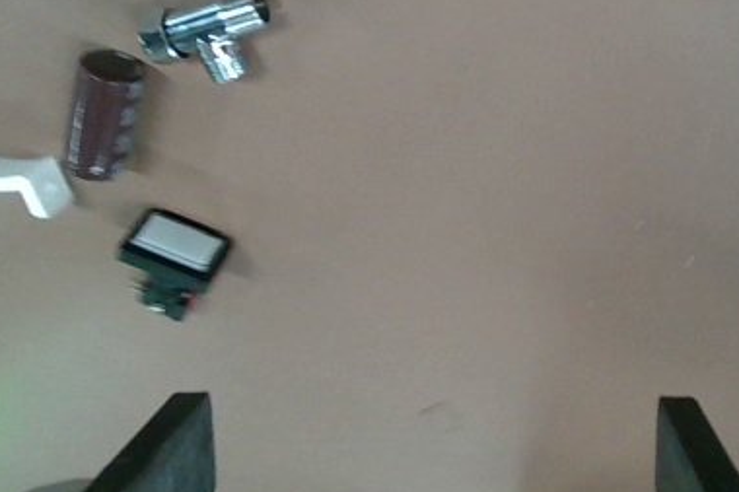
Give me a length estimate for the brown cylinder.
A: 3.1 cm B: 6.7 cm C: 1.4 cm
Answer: B
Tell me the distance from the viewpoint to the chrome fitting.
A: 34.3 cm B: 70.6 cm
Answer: A
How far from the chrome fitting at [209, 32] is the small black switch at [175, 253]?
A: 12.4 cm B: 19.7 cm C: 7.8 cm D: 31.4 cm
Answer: A
